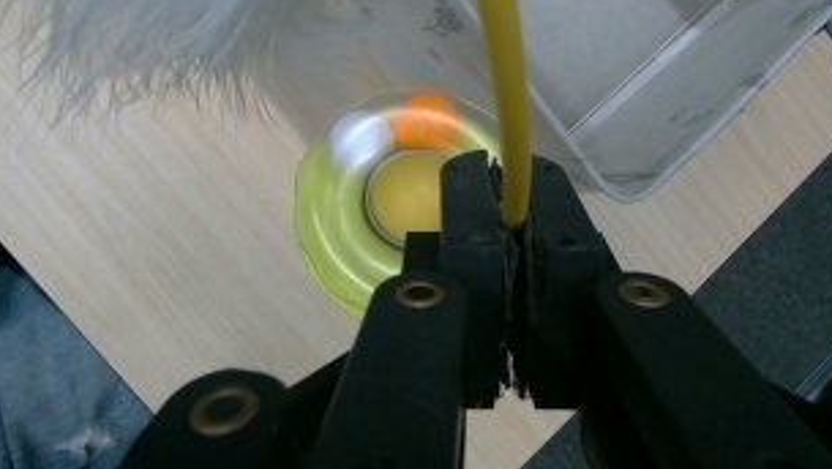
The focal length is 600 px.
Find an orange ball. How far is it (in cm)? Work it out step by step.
Position in the image: (426, 121)
Edge pixels: (394, 121), (459, 121)
Span in the image = 459 - 394 = 65 px
Actual span ≈ 1.9 cm
Depth = focal length * actual span / span in the image = 600 * 1.9 / 65 = 17.5 cm
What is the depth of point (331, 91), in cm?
44.0
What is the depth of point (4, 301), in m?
0.433
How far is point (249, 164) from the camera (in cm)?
42.7
